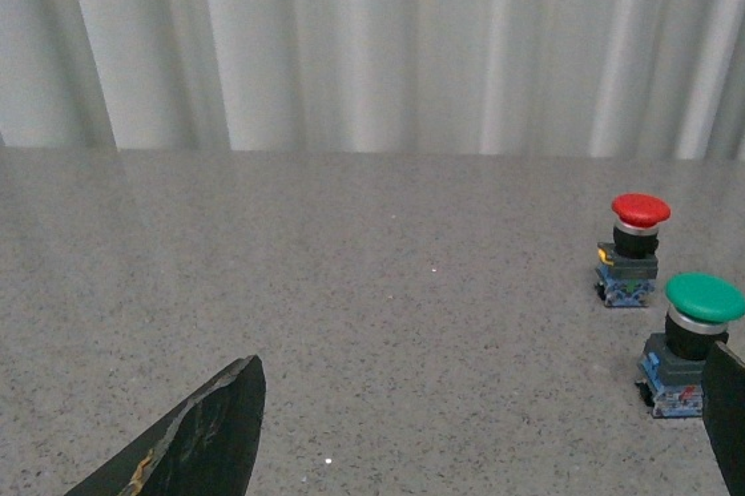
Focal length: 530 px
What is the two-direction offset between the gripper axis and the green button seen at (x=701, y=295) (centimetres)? right 12.8 centimetres / down 8.1 centimetres
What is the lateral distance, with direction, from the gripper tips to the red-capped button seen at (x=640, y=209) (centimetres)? right 13.3 centimetres
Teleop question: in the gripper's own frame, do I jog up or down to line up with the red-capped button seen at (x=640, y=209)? down
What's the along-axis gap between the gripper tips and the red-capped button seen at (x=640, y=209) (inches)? ~9.5 inches
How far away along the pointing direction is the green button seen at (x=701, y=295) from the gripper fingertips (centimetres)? ~13.9 centimetres
